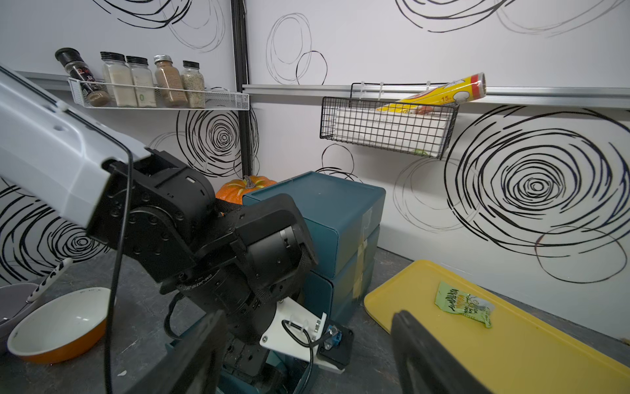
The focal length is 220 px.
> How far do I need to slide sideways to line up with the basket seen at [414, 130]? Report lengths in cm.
19.4 centimetres to the right
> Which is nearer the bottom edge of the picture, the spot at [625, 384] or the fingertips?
the spot at [625, 384]
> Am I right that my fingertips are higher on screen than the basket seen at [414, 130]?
no
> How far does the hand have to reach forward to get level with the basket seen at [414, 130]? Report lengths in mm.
356 millimetres
